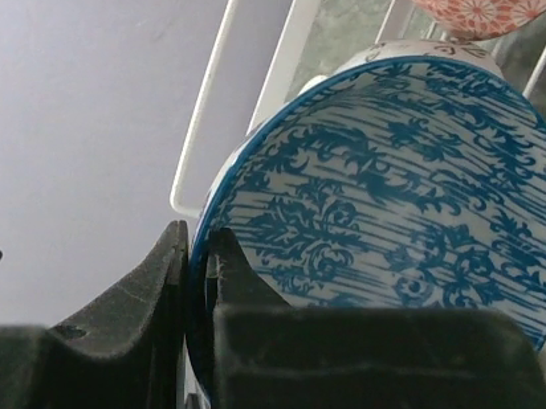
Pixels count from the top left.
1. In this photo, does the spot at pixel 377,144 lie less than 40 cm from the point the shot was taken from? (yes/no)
yes
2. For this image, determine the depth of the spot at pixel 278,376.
3 cm
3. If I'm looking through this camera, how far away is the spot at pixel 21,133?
62 cm
